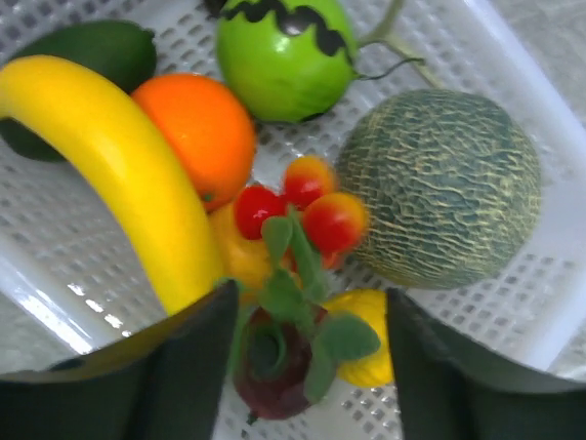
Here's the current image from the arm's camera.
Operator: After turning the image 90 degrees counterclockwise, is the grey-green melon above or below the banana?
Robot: above
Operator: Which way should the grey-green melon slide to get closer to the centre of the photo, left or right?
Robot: left
